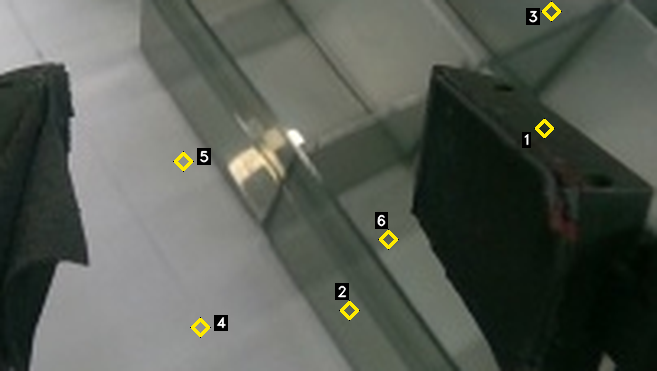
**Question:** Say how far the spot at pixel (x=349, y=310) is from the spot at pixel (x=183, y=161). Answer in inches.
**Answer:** 2.2

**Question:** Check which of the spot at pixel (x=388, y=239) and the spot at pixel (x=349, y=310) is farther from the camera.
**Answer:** spot at pixel (x=388, y=239)

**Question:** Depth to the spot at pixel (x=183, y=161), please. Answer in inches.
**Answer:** 6.9

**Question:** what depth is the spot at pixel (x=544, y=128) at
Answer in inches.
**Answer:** 3.8

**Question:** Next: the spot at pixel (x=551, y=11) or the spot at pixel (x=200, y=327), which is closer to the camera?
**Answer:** spot at pixel (x=200, y=327)

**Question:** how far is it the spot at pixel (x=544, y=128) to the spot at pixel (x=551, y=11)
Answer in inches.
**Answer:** 4.4

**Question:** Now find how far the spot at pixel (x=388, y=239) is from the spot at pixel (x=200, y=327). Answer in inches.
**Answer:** 2.1

